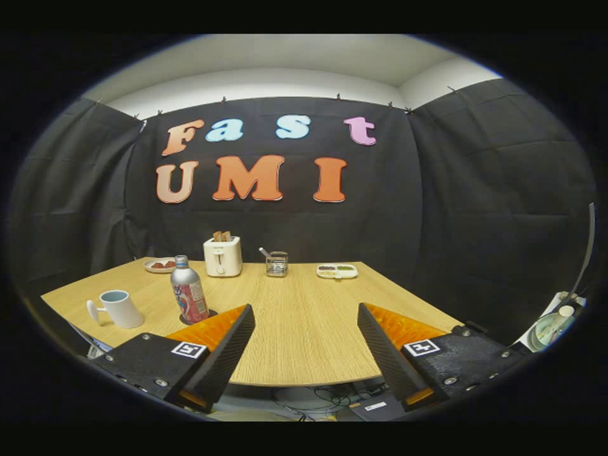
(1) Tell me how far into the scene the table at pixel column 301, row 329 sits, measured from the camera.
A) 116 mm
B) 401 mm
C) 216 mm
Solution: B
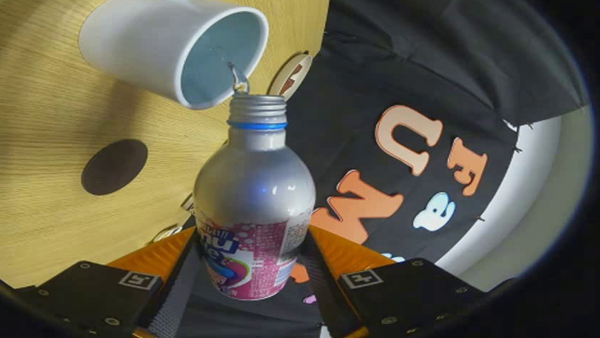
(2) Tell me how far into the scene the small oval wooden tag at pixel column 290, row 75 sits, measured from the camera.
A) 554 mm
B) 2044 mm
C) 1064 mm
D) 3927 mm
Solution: A
